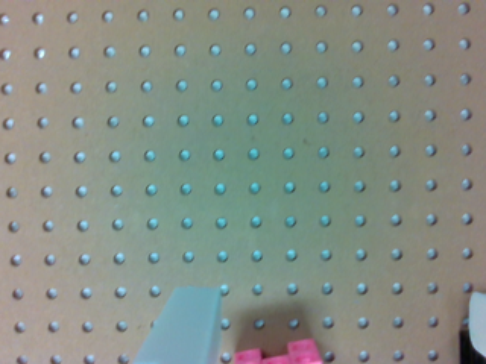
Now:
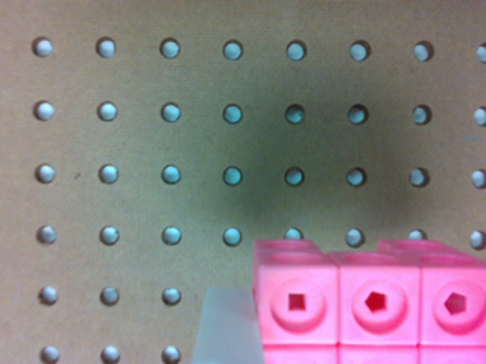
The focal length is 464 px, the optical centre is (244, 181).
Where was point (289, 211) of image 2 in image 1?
[255, 344]
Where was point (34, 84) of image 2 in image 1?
[114, 280]
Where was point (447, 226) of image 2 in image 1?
[343, 350]
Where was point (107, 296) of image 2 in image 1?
out of view
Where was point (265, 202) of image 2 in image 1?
[242, 339]
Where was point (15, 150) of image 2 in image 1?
[105, 316]
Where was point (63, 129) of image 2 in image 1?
[130, 303]
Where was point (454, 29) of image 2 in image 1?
[342, 244]
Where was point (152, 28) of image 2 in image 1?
[177, 248]
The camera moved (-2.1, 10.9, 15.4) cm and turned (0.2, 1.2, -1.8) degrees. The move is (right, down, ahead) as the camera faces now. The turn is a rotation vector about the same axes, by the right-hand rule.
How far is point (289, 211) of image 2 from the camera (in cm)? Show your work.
Same point in image 1: (255, 344)
Lens distortion: small
With the camera's turn undone = (255, 344) rotated by (-0.2, -1.2, 1.8) degrees = (240, 346)
Disparity in y = 346 - 211 = 135 px
Pixels from centre = 346 - 181 = 165 px
Depth = (focal length * move down - pixels from centre * move ahead) / disparity = (464 * 10.9 - 165 * 15.4) / 135 = (5057.6 - 2541) / 135 = 2516.6 / 135 = 18.6 cm
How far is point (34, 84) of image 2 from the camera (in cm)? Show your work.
Same point in image 1: (114, 280)
Lens distortion: small
With the camera's turn undone = (114, 280) rotated by (-0.2, -1.2, 1.8) degrees = (100, 278)
Disparity in y = 278 - 84 = 194 px
Pixels from centre = 278 - 181 = 97 px
Depth = (focal length * move down - pixels from centre * move ahead) / disparity = (464 * 10.9 - 97 * 15.4) / 194 = (5057.6 - 1493.8) / 194 = 3563.8 / 194 = 18.4 cm
